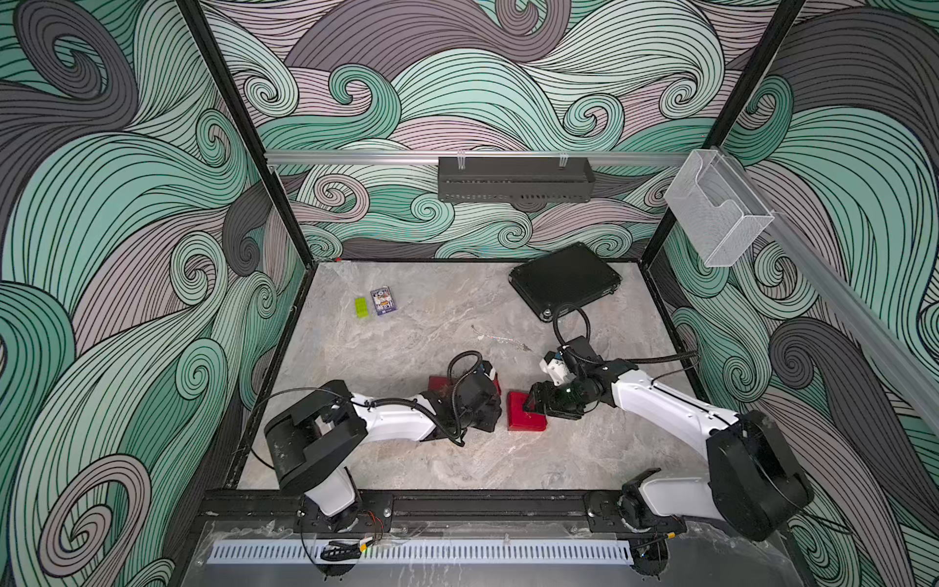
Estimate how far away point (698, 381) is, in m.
1.000
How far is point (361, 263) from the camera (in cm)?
124.3
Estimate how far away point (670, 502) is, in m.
0.582
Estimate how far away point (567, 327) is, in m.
1.063
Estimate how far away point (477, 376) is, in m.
0.691
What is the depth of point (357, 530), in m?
0.728
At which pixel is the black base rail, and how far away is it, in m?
(596, 512), 0.733 m
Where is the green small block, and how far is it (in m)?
(362, 308), 1.087 m
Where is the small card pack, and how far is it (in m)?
(383, 300), 1.104 m
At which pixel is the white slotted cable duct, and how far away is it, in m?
(507, 552), 0.709 m
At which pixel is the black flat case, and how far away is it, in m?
(554, 293), 1.084 m
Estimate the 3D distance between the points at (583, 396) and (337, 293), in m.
0.804
